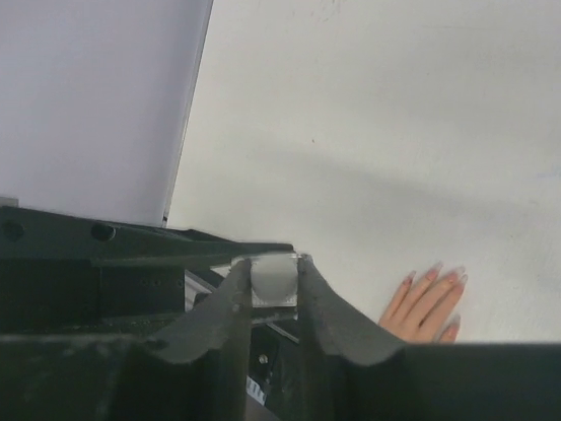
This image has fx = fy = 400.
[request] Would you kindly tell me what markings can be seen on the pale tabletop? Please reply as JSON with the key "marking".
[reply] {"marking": "a few tiny dark specks"}
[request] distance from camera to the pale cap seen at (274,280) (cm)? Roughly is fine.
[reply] I'd say 13 centimetres.
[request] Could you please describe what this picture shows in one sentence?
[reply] A dark gripper holds a small whitish object above a pale surface, with a person's hand resting nearby and a light grey panel at the upper left.
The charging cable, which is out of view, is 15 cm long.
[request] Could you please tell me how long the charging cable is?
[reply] 15 cm
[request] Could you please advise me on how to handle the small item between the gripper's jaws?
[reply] Hold it gently but securely so that it doesn't slip out or get crushed.
